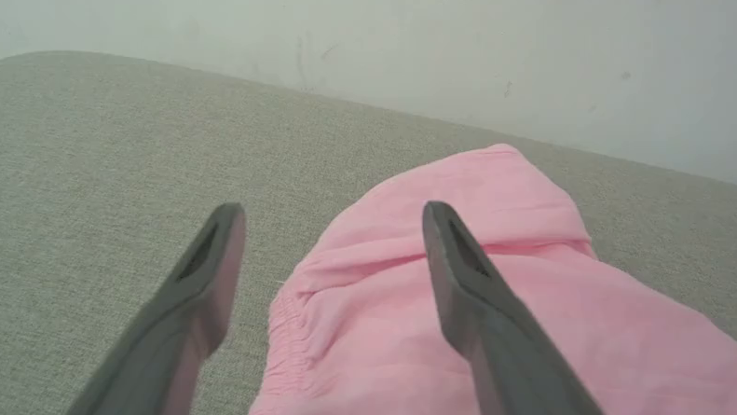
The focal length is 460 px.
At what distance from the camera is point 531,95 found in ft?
1.849

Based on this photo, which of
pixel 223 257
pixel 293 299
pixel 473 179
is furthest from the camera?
pixel 473 179

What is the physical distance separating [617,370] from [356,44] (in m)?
0.466

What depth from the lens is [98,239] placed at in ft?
0.778

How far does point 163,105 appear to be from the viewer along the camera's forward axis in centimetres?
36.7

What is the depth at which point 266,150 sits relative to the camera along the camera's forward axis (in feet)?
1.074

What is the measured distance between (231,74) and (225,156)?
0.332 metres

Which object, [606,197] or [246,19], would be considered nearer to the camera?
[606,197]

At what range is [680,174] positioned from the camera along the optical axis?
17.03 inches

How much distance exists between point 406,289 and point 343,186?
12.6 cm

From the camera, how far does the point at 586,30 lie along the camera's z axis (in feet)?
1.673

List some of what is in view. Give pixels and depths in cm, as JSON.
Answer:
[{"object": "garment", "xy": [689, 386], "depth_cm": 19.2}]

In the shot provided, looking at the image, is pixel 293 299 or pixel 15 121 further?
pixel 15 121

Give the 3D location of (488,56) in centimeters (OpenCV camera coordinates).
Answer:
(14.4, -18.1, 54.2)

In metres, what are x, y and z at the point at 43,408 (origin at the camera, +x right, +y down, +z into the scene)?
(-0.126, 0.078, 0.173)

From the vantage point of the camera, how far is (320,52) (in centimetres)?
56.8

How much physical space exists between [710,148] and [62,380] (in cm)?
69.3

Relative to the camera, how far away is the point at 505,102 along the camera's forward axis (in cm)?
57.4
